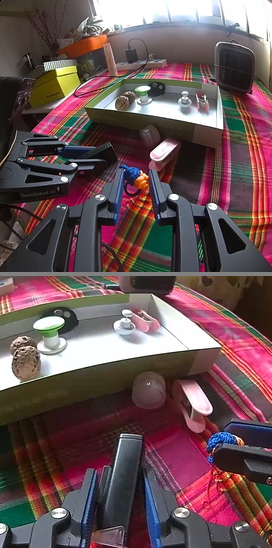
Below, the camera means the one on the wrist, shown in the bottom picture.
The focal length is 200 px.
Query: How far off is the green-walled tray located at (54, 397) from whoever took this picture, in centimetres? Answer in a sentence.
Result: The green-walled tray located at (54, 397) lies at roughly 13.9cm from the camera.
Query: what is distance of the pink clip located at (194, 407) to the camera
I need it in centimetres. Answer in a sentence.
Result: The distance between the camera and the pink clip located at (194, 407) comes out to 14.6cm.
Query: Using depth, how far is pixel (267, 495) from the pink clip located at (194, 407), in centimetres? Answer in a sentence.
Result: From pixel (267, 495) to the pink clip located at (194, 407) it is 10.1cm.
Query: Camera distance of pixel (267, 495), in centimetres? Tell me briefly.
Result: Pixel (267, 495) is at a depth of 13.4cm.
